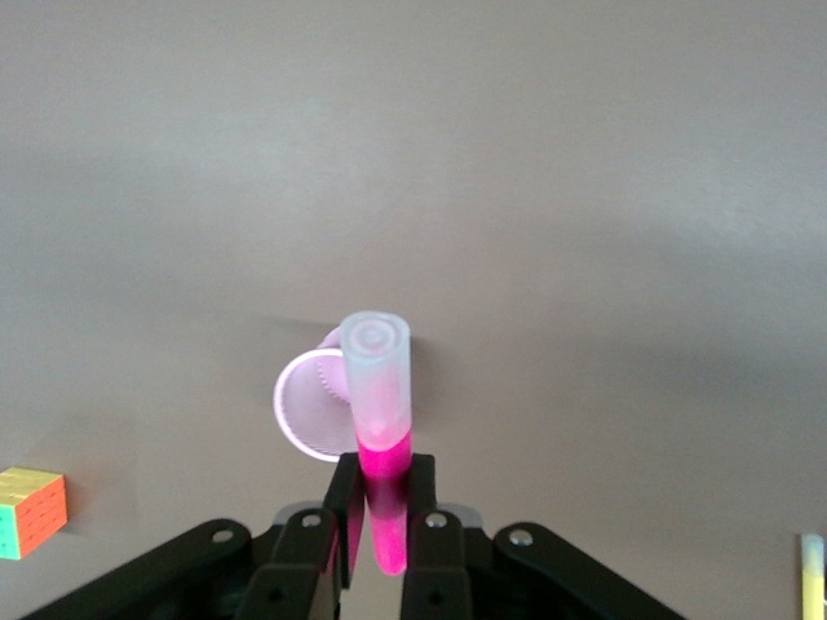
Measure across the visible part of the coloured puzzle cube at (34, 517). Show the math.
True size ≈ 7.8 cm
Endpoints: (34, 470), (34, 549)
Size in pixels = 549 - 470 = 79 px
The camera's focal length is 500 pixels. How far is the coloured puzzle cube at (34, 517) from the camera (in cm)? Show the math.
Distance from the camera = focal length × true size / size in pixels = 500 × 7.8 / 79 = 49.4 cm
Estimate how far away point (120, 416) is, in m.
0.504
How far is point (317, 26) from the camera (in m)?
0.401
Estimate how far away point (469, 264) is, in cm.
42.9
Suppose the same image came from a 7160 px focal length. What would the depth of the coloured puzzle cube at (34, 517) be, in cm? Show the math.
Distance from the camera = focal length × true size / size in pixels = 7160 × 7.8 / 79 = 706.9 cm
